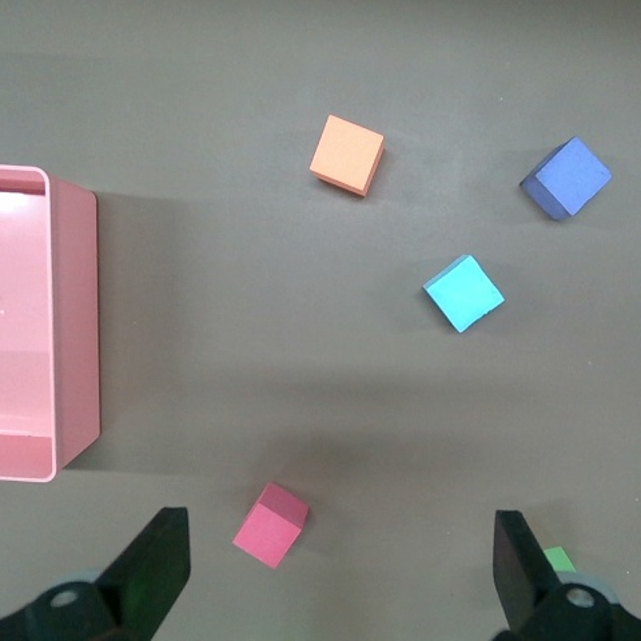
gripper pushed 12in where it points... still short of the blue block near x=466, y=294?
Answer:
Yes.
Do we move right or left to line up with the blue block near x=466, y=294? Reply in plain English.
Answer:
In the photo, the blue block near x=466, y=294 is found to the right of the gripper.
